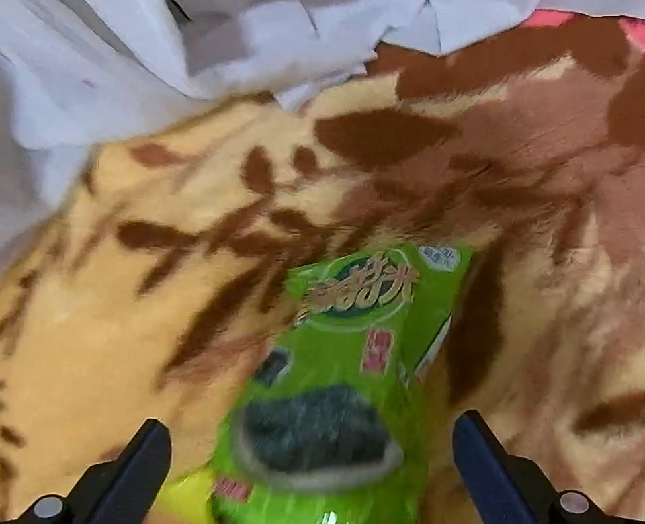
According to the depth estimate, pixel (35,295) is 0.290 m from the camera.
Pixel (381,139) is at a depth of 0.199 m.
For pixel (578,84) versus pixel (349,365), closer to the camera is pixel (349,365).
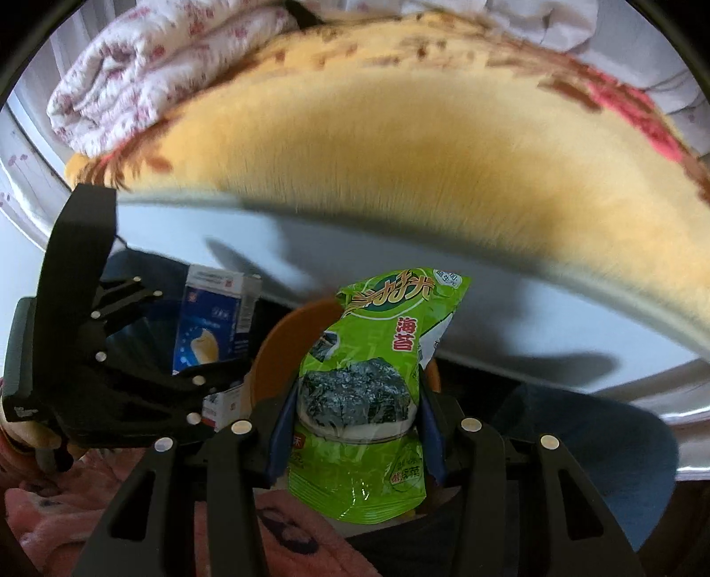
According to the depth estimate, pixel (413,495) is 0.088 m from the camera.
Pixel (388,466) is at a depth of 0.086 m.
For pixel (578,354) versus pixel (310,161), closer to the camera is pixel (310,161).
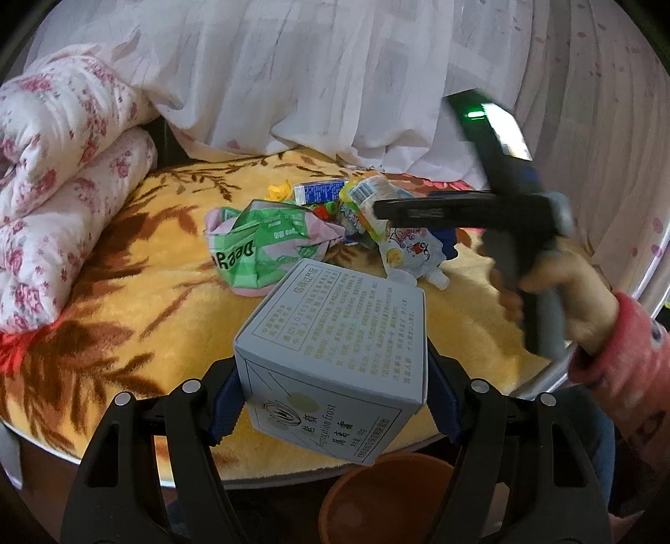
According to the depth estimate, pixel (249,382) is 0.078 m from the camera.
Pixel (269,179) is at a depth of 0.498 m.
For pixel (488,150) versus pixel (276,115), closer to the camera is pixel (488,150).
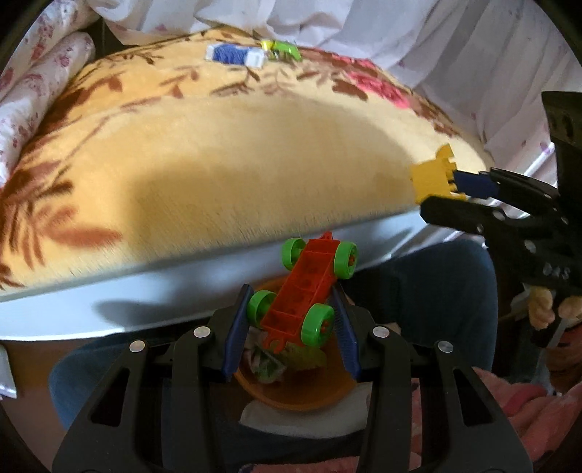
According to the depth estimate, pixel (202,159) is 0.150 m from the camera.
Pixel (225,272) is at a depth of 0.304 m.
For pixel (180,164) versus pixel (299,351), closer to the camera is pixel (180,164).
